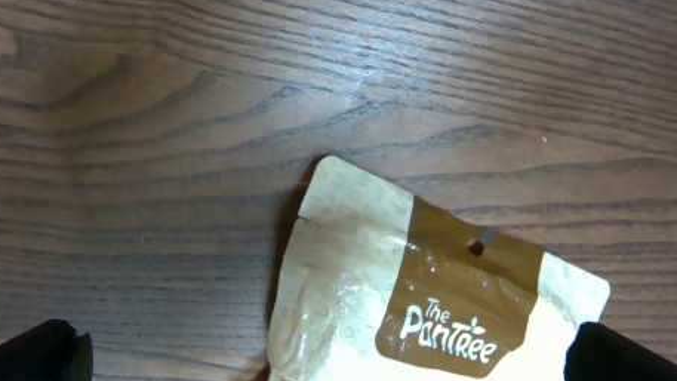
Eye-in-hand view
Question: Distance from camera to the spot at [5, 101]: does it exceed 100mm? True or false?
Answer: True.

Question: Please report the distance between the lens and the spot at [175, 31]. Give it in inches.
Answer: 6.9

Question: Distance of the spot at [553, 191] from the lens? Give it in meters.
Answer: 0.219

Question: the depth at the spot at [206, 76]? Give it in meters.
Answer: 0.180

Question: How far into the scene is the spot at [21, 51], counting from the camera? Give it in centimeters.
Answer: 16.6

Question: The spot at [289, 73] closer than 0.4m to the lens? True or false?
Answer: True.

